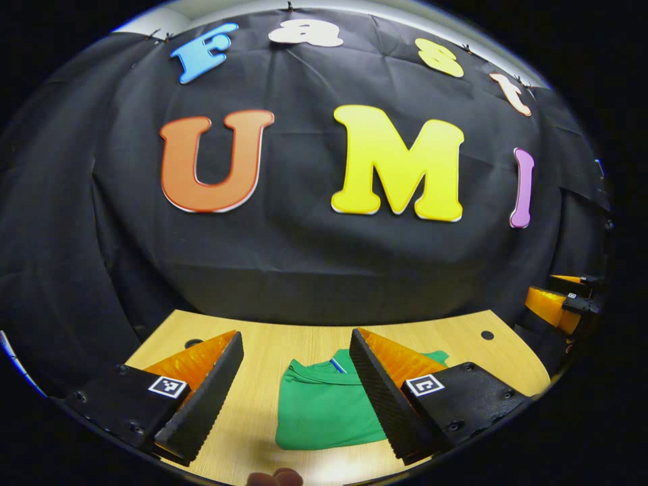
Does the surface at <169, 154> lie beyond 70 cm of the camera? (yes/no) No
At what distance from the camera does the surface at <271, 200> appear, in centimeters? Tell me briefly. The estimated depth of the surface at <271, 200> from the camera is 45.0 cm.
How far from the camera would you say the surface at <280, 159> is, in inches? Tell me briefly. The range from the camera to the surface at <280, 159> is 16.7 in.
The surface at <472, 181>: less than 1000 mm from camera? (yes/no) Yes
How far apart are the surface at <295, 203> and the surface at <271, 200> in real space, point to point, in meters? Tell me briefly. A string stretched from the surface at <295, 203> to the surface at <271, 200> would measure 0.053 m.
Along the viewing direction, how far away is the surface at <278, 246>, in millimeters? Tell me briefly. The surface at <278, 246> has a depth from the camera of 483 mm.
